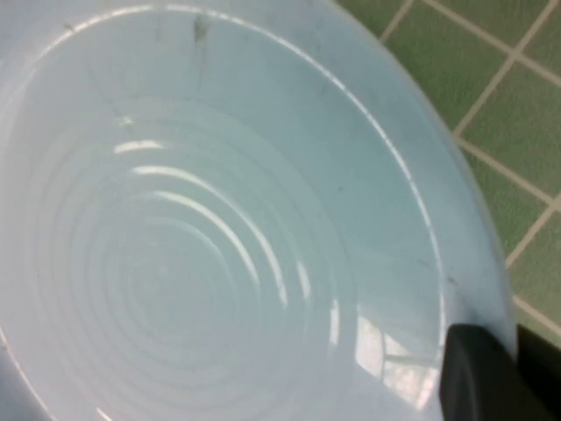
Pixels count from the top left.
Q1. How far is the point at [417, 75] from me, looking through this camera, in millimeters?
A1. around 242 mm

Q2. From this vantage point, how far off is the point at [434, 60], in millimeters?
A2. around 241 mm

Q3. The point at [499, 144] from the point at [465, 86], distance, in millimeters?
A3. around 30 mm

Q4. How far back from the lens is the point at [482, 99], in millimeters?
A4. around 237 mm

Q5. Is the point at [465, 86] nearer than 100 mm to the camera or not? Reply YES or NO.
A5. NO

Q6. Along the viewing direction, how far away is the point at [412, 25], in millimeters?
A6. around 242 mm

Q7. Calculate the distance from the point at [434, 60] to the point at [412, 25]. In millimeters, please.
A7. around 19 mm

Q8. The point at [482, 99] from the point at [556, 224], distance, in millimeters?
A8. around 63 mm

